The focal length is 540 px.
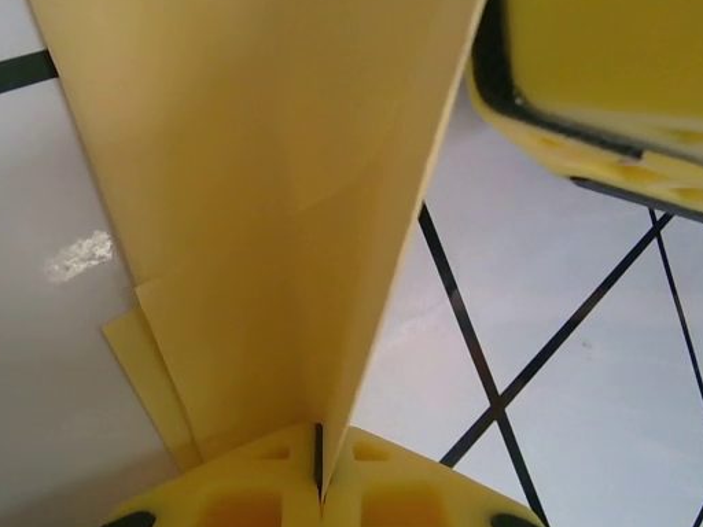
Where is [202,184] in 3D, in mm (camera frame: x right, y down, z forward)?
(-24, -13, 87)

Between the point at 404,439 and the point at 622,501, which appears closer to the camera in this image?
the point at 404,439

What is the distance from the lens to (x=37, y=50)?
7.3 cm

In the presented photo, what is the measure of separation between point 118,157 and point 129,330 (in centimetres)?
2.6

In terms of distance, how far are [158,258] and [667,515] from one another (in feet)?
0.617

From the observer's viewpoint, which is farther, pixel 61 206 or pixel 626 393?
pixel 626 393

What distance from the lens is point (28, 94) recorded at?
0.072 m

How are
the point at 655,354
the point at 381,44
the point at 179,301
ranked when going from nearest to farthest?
the point at 179,301 < the point at 381,44 < the point at 655,354

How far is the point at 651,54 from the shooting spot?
4.3 cm

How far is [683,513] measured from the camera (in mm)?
192

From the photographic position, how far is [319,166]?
0.099 meters

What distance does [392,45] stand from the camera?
10.8 centimetres

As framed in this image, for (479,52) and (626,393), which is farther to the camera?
(626,393)

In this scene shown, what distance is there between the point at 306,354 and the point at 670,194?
63mm

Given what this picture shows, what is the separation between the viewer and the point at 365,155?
4.11 inches

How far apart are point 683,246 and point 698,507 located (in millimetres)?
92

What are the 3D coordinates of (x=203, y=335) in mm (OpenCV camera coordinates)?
(-24, 12, 86)

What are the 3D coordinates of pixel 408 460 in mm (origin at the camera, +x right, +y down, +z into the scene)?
(8, 28, 78)

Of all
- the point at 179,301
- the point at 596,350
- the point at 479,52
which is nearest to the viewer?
the point at 479,52

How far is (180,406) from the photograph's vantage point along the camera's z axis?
8.4 centimetres

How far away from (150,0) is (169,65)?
0.010m

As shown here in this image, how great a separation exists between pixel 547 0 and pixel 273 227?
0.059 meters

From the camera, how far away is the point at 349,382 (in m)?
0.099
